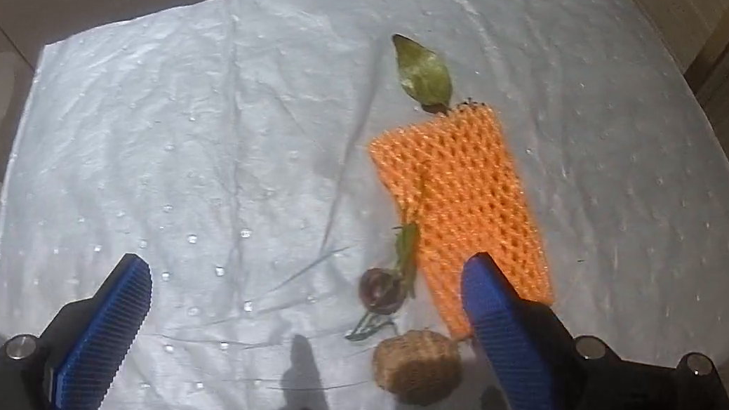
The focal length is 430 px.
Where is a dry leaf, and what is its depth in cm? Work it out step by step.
Location: (422, 71)
Edge pixels: (399, 79), (447, 66)
Apparent size = √((447 - 399)² + (79 - 66)²) = 50 px
Physical size ≈ 3.4 cm
Distance from the camera = focal length × physical size / apparent size = 430 × 3.4 / 50 = 29.2 cm
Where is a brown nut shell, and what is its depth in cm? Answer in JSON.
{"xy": [417, 366], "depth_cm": 17.5}
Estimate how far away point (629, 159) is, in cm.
23.8
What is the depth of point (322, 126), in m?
0.277
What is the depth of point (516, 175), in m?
0.229
